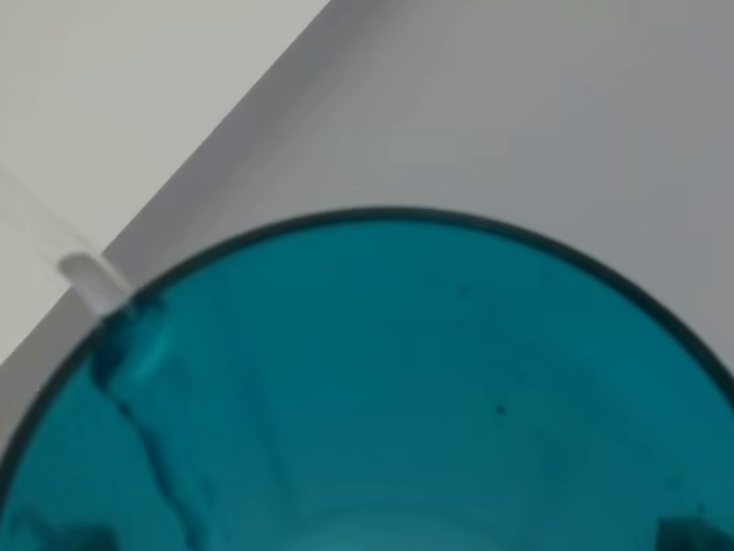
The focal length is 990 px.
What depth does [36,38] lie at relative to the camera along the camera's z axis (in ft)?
1.040

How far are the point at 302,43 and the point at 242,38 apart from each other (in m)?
0.063

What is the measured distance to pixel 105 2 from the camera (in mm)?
331

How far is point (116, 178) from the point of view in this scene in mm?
388

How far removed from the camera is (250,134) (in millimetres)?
443

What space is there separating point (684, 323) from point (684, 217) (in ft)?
0.156

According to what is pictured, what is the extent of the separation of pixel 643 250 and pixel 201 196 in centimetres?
19.3

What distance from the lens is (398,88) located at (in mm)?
452

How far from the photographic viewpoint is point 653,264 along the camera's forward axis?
43.1cm

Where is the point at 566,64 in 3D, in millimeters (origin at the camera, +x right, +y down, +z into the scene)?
(91, -96, 458)

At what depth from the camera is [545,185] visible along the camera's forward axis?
1.447 ft

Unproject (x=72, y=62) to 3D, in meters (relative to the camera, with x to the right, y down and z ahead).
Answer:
(-0.099, -0.071, 0.337)

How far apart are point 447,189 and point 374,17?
0.090m

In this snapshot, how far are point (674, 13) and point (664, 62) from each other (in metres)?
0.025

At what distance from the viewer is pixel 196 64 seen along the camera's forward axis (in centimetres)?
38.6

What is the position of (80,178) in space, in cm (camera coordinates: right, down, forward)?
(-10.7, -3.6, 37.4)

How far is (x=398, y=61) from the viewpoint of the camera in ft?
1.496

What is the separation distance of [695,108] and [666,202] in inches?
1.86
